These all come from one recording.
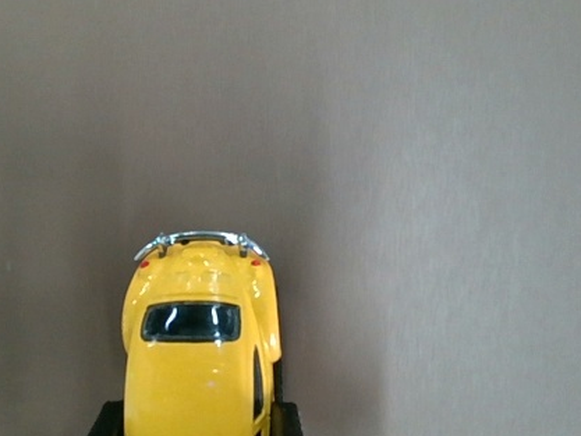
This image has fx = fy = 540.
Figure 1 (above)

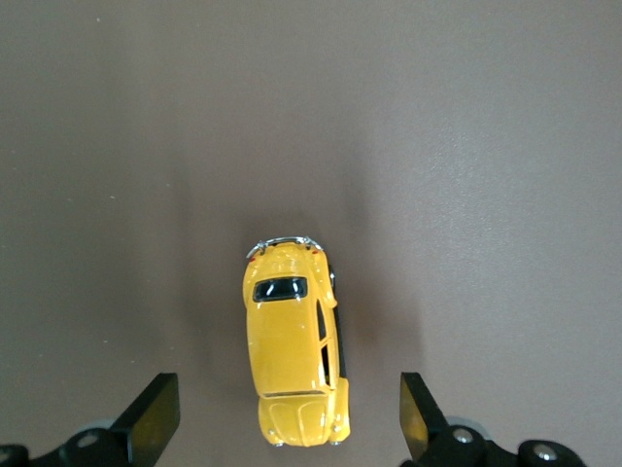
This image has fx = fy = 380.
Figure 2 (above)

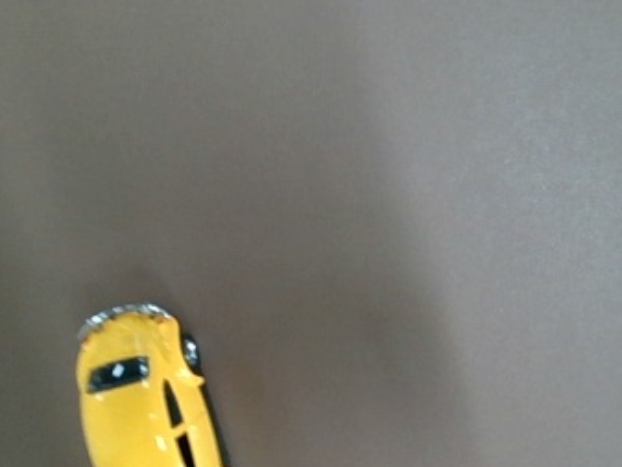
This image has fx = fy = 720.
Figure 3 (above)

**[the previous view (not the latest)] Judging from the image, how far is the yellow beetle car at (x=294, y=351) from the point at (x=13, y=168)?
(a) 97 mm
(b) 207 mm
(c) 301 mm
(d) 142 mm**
b

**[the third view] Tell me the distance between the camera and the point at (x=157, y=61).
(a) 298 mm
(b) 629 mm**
a

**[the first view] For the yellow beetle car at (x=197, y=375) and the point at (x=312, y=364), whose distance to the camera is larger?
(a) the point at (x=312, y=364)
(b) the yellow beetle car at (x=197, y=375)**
a

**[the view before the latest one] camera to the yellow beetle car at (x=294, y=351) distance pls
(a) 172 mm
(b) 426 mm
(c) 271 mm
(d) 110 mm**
a

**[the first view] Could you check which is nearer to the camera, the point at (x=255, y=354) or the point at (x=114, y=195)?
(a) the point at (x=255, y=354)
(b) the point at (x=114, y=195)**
a

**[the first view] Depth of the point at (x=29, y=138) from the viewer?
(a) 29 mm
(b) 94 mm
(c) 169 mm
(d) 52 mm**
c

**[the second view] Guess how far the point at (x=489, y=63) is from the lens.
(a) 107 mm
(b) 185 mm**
b

